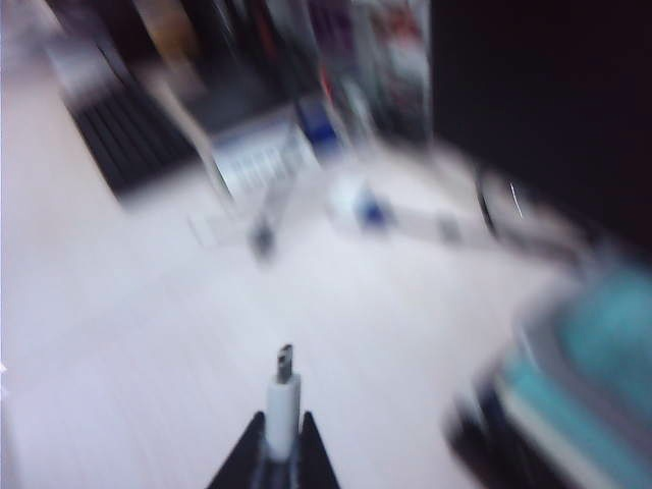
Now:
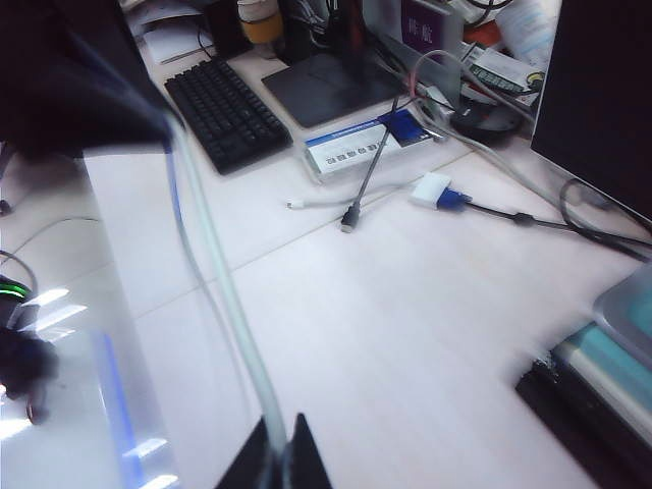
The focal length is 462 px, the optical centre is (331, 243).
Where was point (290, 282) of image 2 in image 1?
[190, 321]
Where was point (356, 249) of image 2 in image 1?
[268, 276]
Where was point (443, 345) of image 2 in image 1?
[361, 384]
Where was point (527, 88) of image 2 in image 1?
hidden
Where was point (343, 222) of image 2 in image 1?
[256, 246]
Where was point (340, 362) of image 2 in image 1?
[240, 414]
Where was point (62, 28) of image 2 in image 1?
out of view
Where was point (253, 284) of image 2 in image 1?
[146, 326]
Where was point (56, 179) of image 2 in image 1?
out of view
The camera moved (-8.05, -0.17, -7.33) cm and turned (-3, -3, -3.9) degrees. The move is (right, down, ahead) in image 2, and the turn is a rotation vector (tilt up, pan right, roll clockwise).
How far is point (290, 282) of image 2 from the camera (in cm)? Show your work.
Same point in image 1: (190, 321)
Lens distortion: small
Without the rotation = (190, 321) rotated by (3, 3, 3.9) degrees = (213, 287)
Disparity in x = 213 - 290 = -77 px
Pixels from centre = 213 - 331 = -118 px
Depth = (focal length * move right - pixels from centre * move ahead) / disparity = (462 * (-8.05) - (-118) * (-7.33)) / (-77) = (-3719.1 - 864.94) / (-77) = -4584.04 / (-77) = 59.5 cm
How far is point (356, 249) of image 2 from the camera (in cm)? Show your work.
Same point in image 1: (268, 276)
Lens distortion: small
Without the rotation = (268, 276) rotated by (3, 3, 3.9) degrees = (291, 248)
Disparity in x = 291 - 356 = -65 px
Pixels from centre = 291 - 331 = -40 px
Depth = (focal length * move right - pixels from centre * move ahead) / disparity = (462 * (-8.05) - (-40) * (-7.33)) / (-65) = (-3719.1 - 293.2) / (-65) = -4012.3 / (-65) = 61.7 cm
